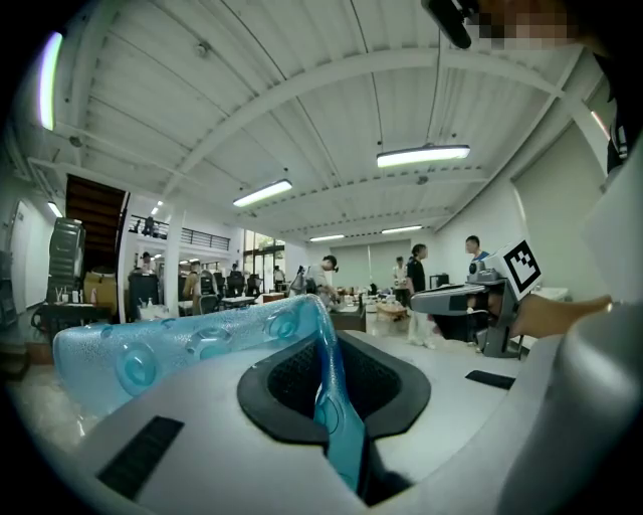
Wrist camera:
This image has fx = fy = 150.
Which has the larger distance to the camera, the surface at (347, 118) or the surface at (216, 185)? the surface at (216, 185)
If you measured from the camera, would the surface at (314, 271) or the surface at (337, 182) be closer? the surface at (314, 271)
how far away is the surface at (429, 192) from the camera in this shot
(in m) 2.78m
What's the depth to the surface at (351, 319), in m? 1.82m
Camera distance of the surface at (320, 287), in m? 2.01m
